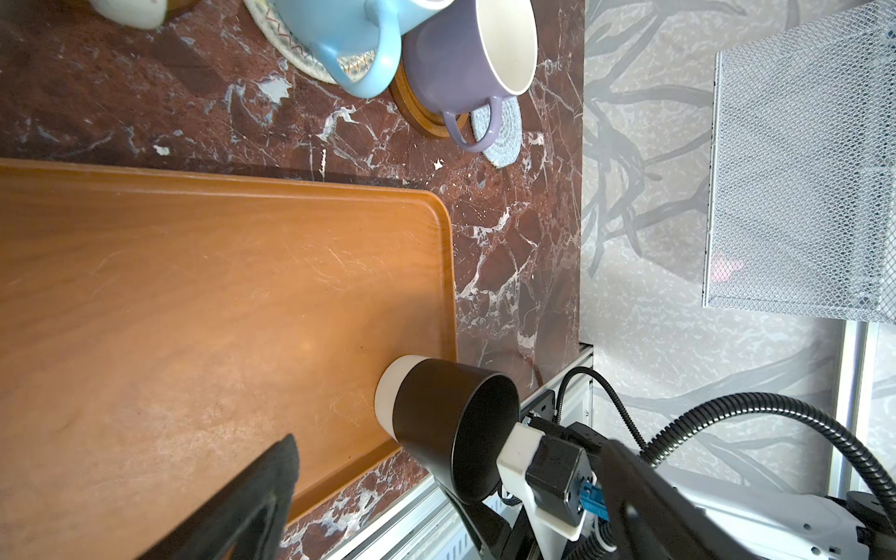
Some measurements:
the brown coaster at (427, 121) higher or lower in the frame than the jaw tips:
Higher
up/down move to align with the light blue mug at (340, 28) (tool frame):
Up 13 centimeters
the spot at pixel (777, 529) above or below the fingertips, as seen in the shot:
Below
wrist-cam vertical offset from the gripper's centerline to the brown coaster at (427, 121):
Up 8 centimeters
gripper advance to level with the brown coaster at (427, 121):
27 centimeters
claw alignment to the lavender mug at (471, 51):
Right 2 centimeters; up 12 centimeters
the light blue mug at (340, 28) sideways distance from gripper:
Left 6 centimeters
